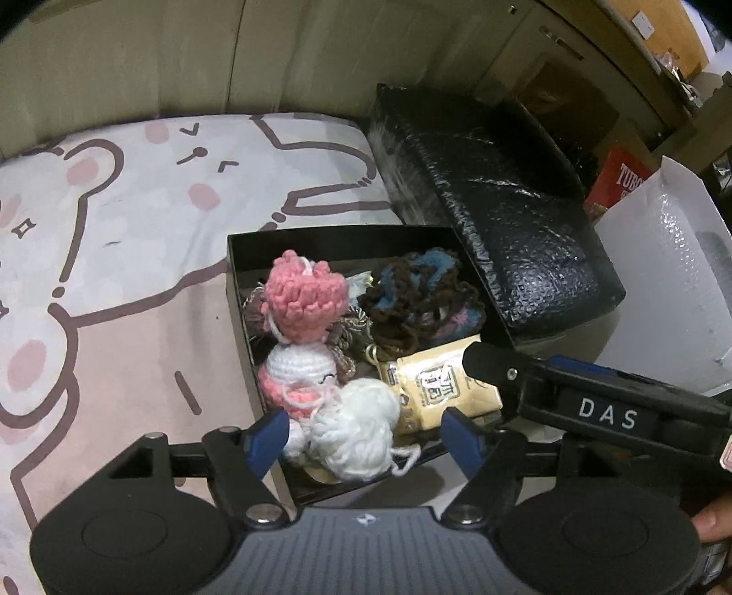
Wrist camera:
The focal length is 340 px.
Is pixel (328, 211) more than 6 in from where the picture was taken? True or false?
True.
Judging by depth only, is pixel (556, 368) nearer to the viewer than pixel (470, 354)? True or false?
True.
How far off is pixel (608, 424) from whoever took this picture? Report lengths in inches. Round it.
4 in.
